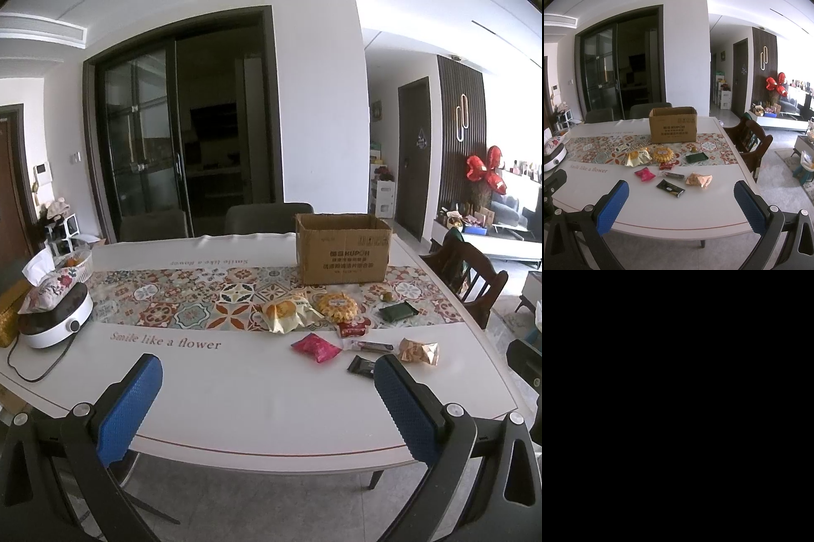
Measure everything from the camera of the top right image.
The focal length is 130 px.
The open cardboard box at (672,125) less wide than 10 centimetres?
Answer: no
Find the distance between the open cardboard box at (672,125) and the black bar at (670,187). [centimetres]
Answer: 31 centimetres or so.
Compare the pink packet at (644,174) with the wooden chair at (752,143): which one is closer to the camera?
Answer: The pink packet is closest.
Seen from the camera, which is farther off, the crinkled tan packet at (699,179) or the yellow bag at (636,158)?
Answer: the yellow bag
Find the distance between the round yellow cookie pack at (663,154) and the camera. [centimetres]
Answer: I'd say 54 centimetres.
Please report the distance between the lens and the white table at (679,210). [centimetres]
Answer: Somewhere near 34 centimetres.
